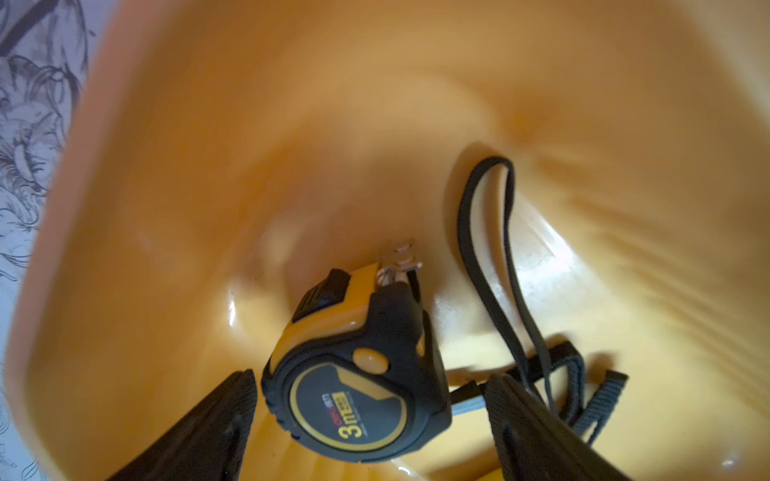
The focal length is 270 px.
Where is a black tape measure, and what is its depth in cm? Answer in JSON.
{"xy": [357, 389], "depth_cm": 7.9}
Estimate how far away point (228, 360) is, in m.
0.123
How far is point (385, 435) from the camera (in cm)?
8.4
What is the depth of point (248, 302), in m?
0.119
